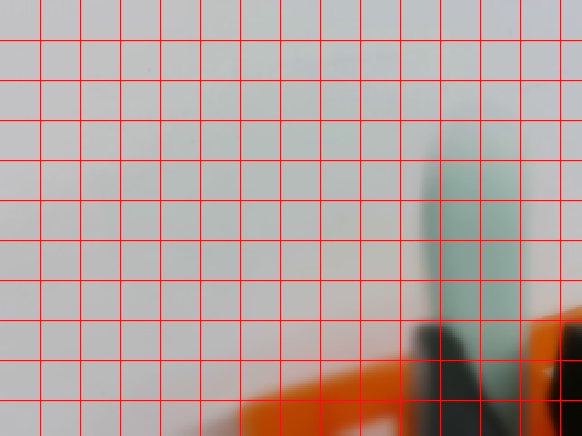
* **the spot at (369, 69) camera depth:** 0.248 m
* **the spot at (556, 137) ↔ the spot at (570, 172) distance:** 0.023 m
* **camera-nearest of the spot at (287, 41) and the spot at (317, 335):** the spot at (287, 41)
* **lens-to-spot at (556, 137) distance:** 0.289 m
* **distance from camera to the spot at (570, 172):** 0.298 m
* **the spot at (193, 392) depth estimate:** 0.264 m
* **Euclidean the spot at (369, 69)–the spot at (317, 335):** 0.130 m
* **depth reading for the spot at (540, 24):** 0.270 m
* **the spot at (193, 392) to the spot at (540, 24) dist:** 0.245 m
